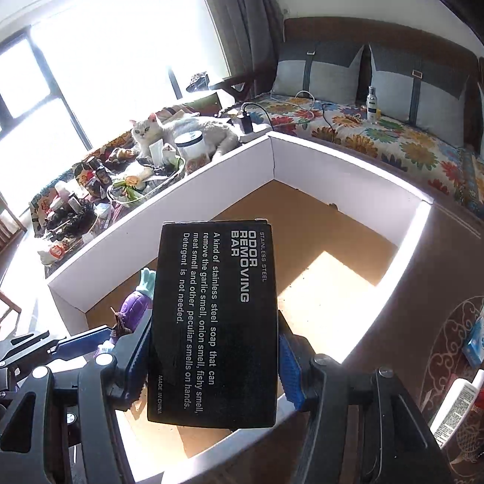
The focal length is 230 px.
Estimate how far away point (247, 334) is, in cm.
10.2
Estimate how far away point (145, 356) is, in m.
0.09
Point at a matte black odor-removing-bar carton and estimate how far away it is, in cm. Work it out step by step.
Position in the image: (215, 328)
Edge pixels: (151, 322), (277, 325)
Apparent size = sqrt((277 - 151)^2 + (325 - 322)^2) = 126 px
Real size ≈ 6.1 cm
Distance = focal length * real size / apparent size = 230 * 6.1 / 126 = 11.1 cm
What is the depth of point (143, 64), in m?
2.15
